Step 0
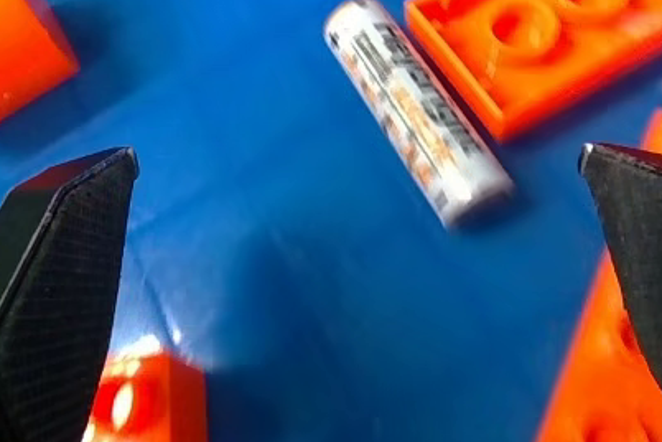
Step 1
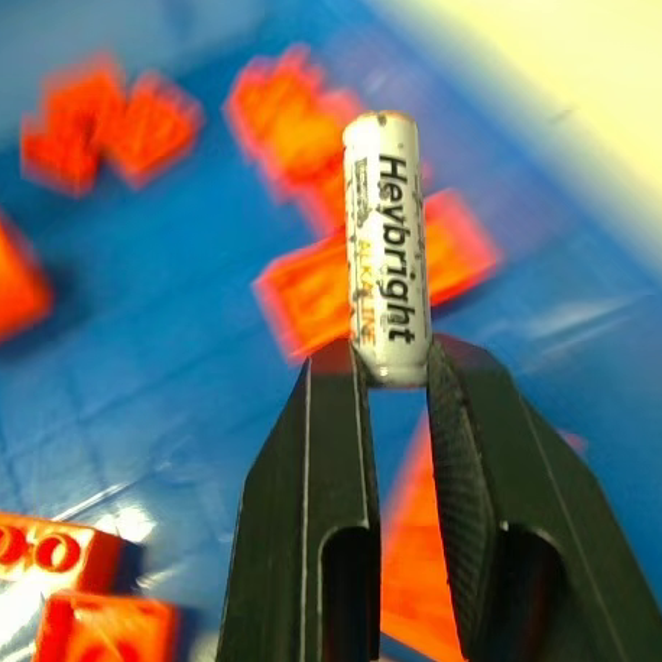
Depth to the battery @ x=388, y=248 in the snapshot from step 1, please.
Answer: 3.9 inches.
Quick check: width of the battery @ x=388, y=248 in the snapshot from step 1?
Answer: 0.5 inches.
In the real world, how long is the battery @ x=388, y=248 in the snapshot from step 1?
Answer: 2.0 inches.
